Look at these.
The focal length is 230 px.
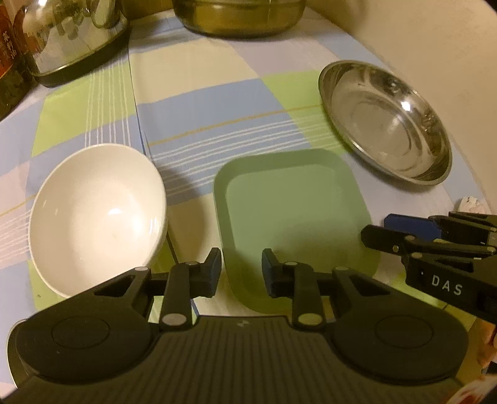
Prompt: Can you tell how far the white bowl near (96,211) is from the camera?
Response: around 6.9 in

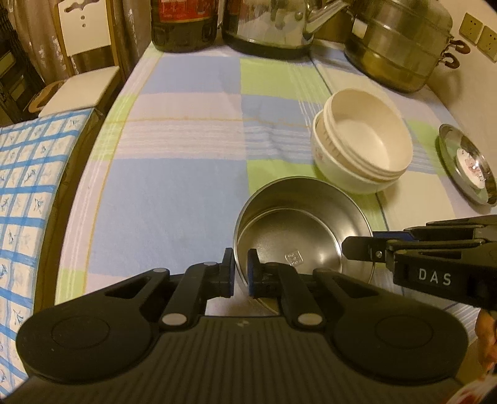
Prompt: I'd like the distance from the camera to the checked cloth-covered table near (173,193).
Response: around 9.9 in

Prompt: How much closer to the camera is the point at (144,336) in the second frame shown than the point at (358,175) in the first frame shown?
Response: 7.0 in

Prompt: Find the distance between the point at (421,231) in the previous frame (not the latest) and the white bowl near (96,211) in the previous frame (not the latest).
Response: around 11.0 in

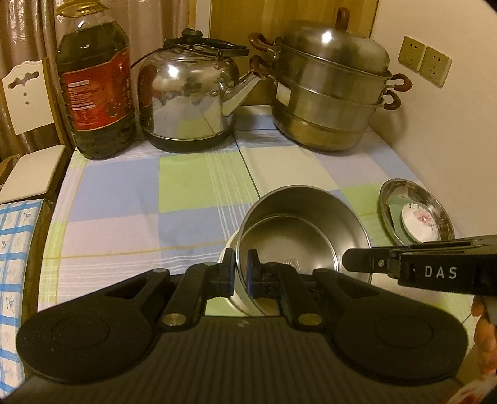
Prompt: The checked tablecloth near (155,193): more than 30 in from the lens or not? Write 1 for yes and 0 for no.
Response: 0

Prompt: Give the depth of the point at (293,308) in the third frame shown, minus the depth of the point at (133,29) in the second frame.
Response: -38.8 in

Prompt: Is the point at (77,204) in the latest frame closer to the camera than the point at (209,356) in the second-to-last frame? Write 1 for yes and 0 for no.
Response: 0

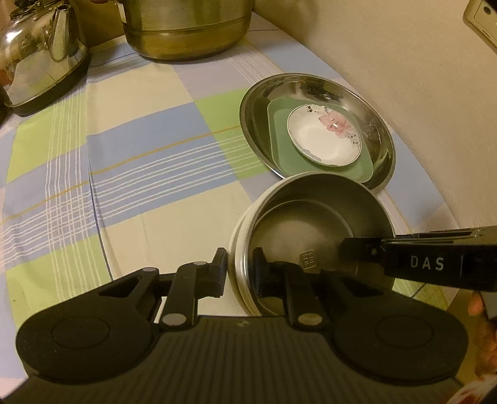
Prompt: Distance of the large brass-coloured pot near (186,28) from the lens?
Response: around 11.3 in

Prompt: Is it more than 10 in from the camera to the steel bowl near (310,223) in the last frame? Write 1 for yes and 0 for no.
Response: 0

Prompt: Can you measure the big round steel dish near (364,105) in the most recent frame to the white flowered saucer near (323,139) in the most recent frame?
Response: around 3.9 in

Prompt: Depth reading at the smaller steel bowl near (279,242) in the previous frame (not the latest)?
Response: around 8.0 in

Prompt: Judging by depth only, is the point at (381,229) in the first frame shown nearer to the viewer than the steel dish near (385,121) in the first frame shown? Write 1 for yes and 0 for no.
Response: 1

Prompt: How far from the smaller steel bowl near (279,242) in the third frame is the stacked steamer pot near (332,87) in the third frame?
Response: around 13.9 in

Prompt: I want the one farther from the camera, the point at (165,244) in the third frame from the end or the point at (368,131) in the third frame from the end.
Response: the point at (368,131) in the third frame from the end

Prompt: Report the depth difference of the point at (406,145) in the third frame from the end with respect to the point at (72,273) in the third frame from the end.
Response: around 1.3 in

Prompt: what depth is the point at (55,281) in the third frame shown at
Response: around 9.8 in

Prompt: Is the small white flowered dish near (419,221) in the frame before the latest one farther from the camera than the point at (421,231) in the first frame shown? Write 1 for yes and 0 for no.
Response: 1

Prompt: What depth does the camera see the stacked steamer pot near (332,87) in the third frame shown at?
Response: around 15.6 in

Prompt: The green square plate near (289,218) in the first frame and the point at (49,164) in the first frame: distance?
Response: around 11.7 in

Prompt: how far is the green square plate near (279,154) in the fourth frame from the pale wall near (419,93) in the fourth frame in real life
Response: around 10.4 in

